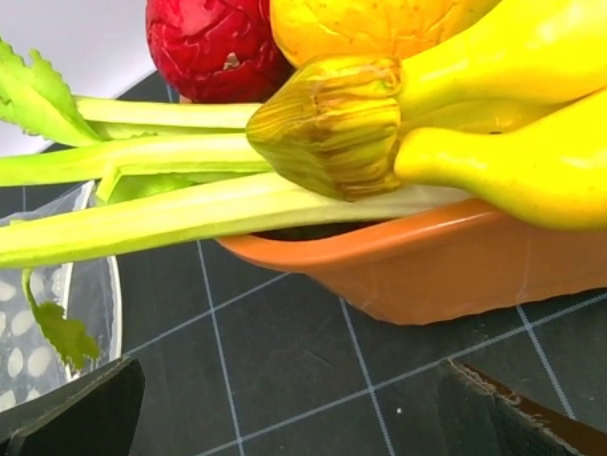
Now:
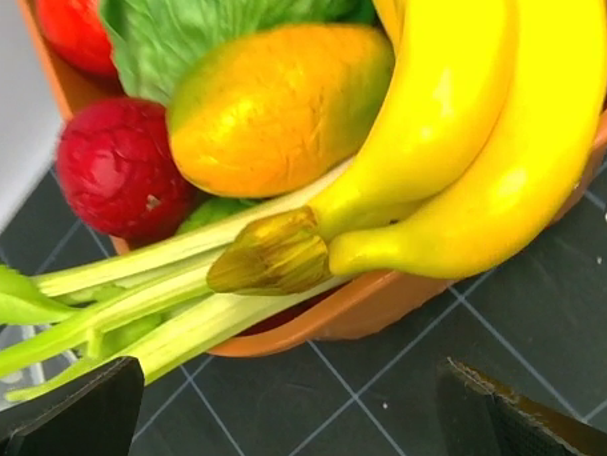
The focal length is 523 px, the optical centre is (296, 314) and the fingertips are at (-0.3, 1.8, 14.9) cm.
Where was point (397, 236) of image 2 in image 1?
[493, 146]
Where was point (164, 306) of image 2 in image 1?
[199, 169]
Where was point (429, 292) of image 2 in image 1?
[495, 299]
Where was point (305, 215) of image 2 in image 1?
[390, 63]
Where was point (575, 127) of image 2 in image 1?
out of view
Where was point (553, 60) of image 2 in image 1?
out of view
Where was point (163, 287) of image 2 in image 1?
[204, 144]
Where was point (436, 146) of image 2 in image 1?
[584, 33]
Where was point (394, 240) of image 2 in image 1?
[488, 150]
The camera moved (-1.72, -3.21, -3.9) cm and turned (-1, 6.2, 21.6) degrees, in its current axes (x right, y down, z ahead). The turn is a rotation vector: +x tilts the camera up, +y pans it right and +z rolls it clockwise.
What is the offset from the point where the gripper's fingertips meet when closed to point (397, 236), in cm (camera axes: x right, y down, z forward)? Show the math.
In image 1: (493, 146)
Lens distortion: small
Corrected for the turn = (493, 146) rotated by (1, -6.2, -21.6) degrees = (358, 91)
Parallax in y = 91 − 236 = -145 px
Pixels from centre = 91 − 314 = -223 px
Depth = (focal length × move down − pixels from centre × move ahead) / parallax = (523 × (-3.21) − (-223) × (-3.9)) / (-145) = (-1678.83 − 869.7) / (-145) = -2548.53 / (-145) = 17.6 cm
Right of the camera = (x − centre x) × depth / focal length = (397 − 296) × 17.6 / 523 = 3.4 cm
Down from the camera = (y − centre y) × depth / focal length = (236 − 314) × 17.6 / 523 = -2.6 cm
From the fingertips = (right, down, depth) − fingertips = (3.4, -2.6, 17.6) − (-0.3, 1.8, 14.9) = (3.7, -4.4, 2.7) cm
Between the fingers? no
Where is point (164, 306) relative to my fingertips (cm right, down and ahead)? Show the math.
In image 1: (199, 169)
Lens distortion: small
Corrected for the turn = (199, 169) rotated by (1, -6.2, -21.6) degrees = (89, 213)
Parallax in y = 213 − 306 = -93 px
Pixels from centre = 213 − 314 = -101 px
Depth = (focal length × move down − pixels from centre × move ahead) / parallax = (523 × (-3.21) − (-101) × (-3.9)) / (-93) = (-1678.83 − 393.9) / (-93) = -2072.73 / (-93) = 22.3 cm
Right of the camera = (x − centre x) × depth / focal length = (164 − 296) × 22.3 / 523 = -5.6 cm
Down from the camera = (y − centre y) × depth / focal length = (306 − 314) × 22.3 / 523 = -0.3 cm
From the fingertips = (right, down, depth) − fingertips = (-5.6, -0.3, 22.3) − (-0.3, 1.8, 14.9) = (-5.3, -2.1, 7.4) cm
Between the fingers? no
